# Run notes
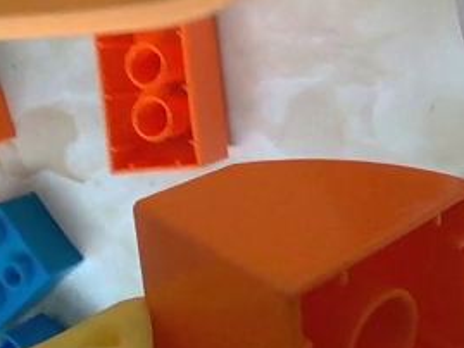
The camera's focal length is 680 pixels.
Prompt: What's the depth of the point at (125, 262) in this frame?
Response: 0.246 meters.

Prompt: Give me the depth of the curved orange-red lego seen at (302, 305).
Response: 0.069 meters.

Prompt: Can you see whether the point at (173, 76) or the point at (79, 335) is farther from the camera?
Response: The point at (173, 76).

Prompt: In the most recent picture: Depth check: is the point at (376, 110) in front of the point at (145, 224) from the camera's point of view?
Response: Nope.

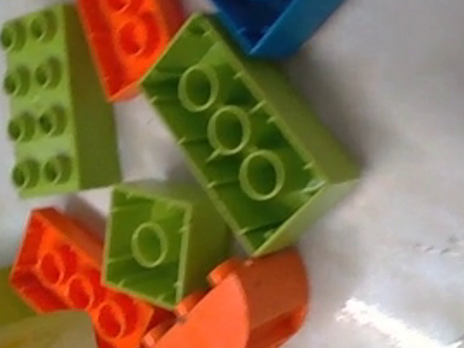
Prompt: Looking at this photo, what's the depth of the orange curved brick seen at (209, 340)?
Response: 0.185 meters.

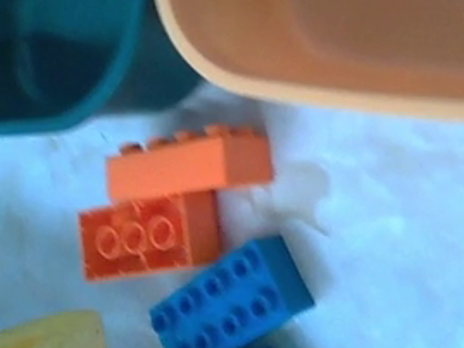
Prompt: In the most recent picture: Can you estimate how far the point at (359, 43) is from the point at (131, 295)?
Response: 0.162 meters.

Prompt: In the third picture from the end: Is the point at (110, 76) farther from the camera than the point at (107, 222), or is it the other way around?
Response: The point at (107, 222).

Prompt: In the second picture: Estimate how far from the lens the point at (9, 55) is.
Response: 0.245 meters.

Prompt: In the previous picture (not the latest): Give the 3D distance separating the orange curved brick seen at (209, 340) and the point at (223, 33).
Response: 0.082 meters.

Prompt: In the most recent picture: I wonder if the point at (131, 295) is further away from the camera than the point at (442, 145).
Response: Yep.

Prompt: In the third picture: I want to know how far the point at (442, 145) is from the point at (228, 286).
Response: 0.099 meters.

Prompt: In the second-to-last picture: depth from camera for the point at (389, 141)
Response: 0.183 meters.

